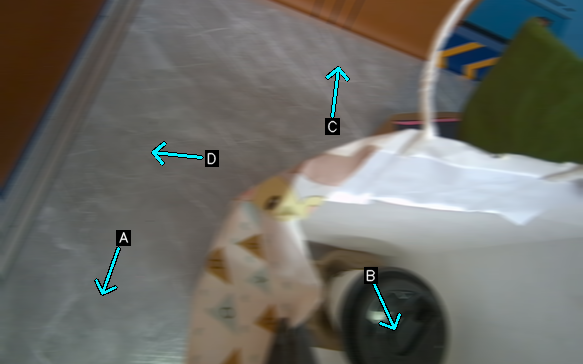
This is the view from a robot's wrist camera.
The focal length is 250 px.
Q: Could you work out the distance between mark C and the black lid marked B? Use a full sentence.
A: The 3D distance between mark C and the black lid marked B comes to 16.2 inches.
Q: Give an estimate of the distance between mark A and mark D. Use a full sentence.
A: A string stretched from mark A to mark D would measure 6.4 inches.
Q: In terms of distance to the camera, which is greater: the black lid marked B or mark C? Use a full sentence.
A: Of the black lid marked B and mark C, the one farther from the camera is mark C.
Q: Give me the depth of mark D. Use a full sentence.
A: The range from the camera to mark D is 12.7 inches.
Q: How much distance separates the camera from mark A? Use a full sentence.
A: The image puts mark A at a depth of 10.1 inches.
